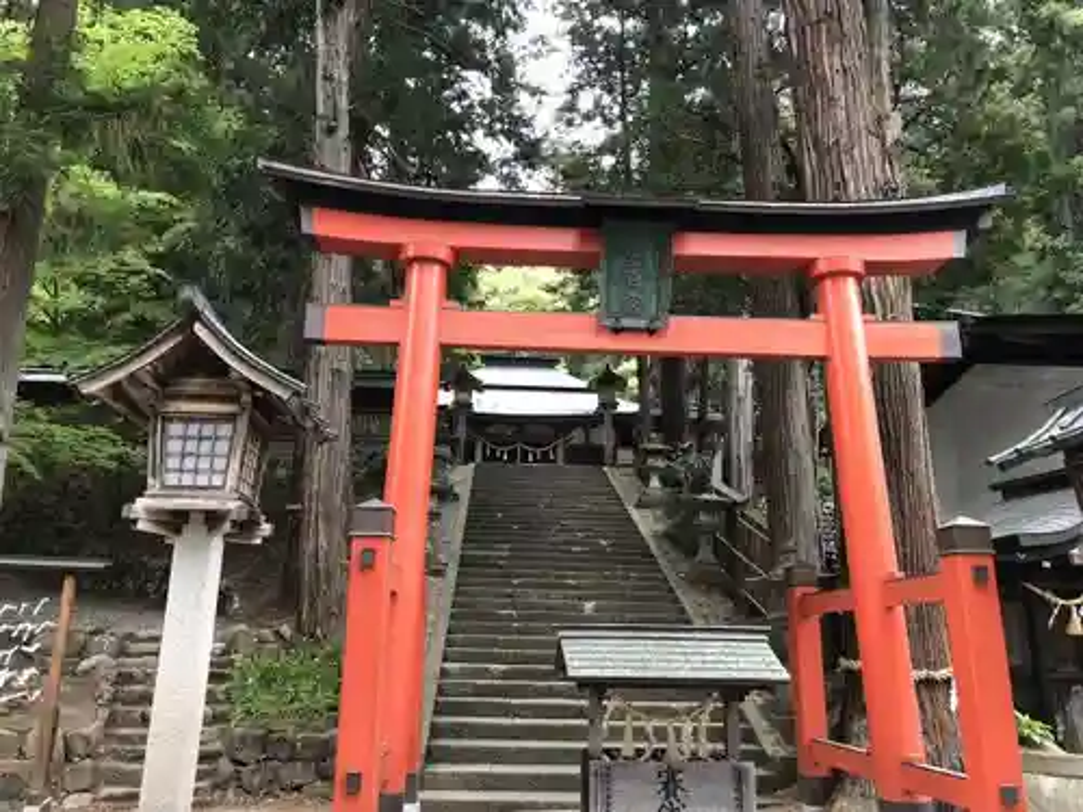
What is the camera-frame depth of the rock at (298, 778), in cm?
829.7
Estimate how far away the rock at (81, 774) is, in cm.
786.7
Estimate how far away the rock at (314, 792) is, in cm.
823.4
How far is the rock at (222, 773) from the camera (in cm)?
818.8
